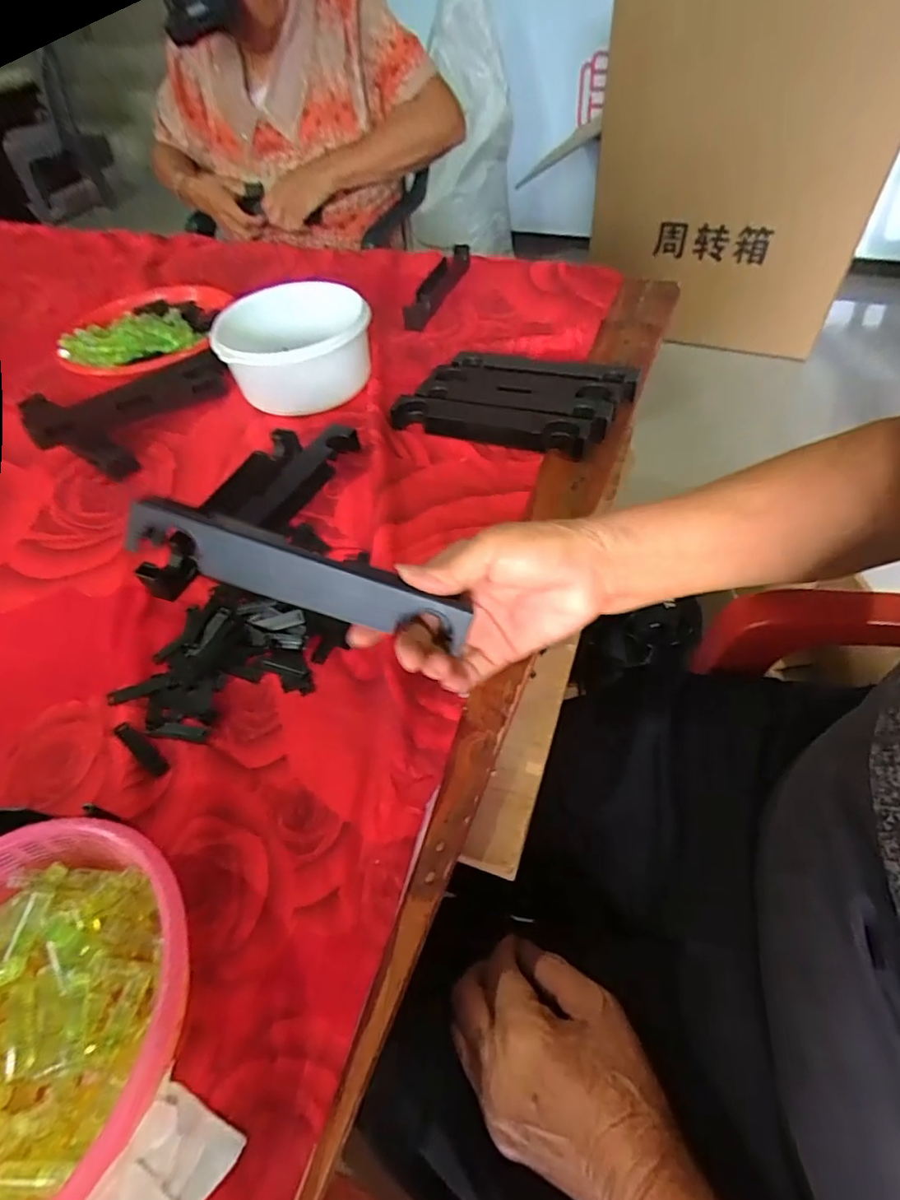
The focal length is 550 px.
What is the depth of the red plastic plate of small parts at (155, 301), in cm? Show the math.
Endpoints: (56, 354), (232, 301)
Physical size: about 24.0 cm
Apparent size = sqrt((232 - 56)^2 + (354 - 301)^2) = 184 px
Depth = focal length * physical size / apparent size = 550 * 24.0 / 184 = 71.7 cm
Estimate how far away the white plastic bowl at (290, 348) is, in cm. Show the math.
Endpoints: (209, 346), (369, 346)
Physical size: about 17.5 cm
Apparent size = 369 - 209 = 160 px
Depth = focal length * physical size / apparent size = 550 * 17.5 / 160 = 60.2 cm
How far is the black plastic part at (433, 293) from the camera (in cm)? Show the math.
Endpoints: (467, 246), (405, 328)
Physical size: about 13.8 cm
Apparent size = sqrt((467 - 405)^2 + (328 - 246)^2) = 103 px
Depth = focal length * physical size / apparent size = 550 * 13.8 / 103 = 73.7 cm
